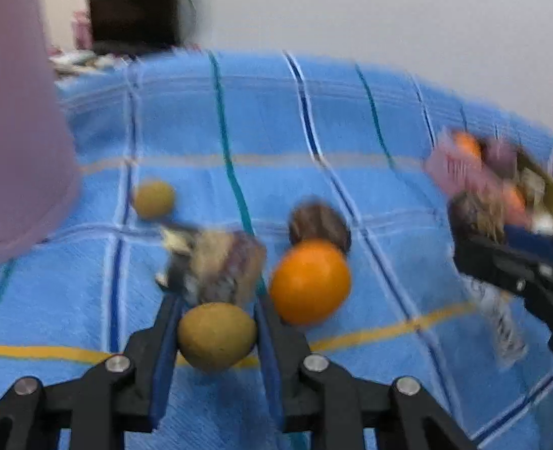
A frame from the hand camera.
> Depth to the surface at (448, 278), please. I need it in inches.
7 inches
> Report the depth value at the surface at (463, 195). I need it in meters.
0.14 meters
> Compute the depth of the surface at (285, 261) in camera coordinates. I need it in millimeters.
140 millimeters
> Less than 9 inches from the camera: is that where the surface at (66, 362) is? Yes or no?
Yes
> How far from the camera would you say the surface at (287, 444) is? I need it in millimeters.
101 millimeters
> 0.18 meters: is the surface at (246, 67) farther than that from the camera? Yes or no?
Yes
